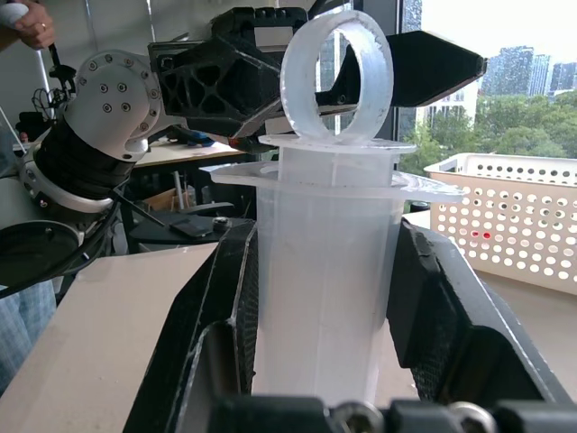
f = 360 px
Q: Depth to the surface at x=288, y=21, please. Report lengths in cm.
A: 13.7 centimetres.
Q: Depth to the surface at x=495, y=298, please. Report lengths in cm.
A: 6.3 centimetres.
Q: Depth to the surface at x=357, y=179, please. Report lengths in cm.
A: 7.6 centimetres.
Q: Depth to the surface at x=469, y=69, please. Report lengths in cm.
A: 12.3 centimetres.
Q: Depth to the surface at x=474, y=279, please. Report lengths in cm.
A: 6.6 centimetres.
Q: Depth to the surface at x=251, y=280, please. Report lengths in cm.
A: 8.2 centimetres.
